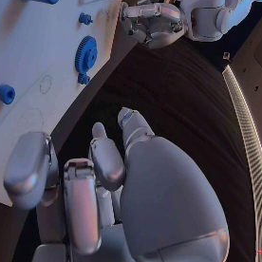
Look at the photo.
Q: Range to pixel x=23, y=115?
A: 0.062 m
B: 0.133 m
C: 0.029 m
A: B
Q: Identify the one closer to the camera: pixel x=26, y=114 or the gear seen at x=85, y=56.
A: the gear seen at x=85, y=56
B: pixel x=26, y=114
A: B
Q: Could you estimate how far pixel x=41, y=121 is from the camera?
A: 0.178 m
B: 0.755 m
C: 0.367 m
D: 1.552 m
A: A
Q: Next: pixel x=222, y=68 or pixel x=72, y=106, which is closer to the camera?
A: pixel x=222, y=68
B: pixel x=72, y=106
A: B
Q: Determine whether pixel x=66, y=57 is positioned at a distance of less than 0.09 m from the camera.
A: No
B: Yes
A: A
Q: Along the viewing direction, how far away is pixel x=45, y=84?
A: 0.087 m
B: 0.296 m
C: 0.544 m
D: 0.161 m
A: D
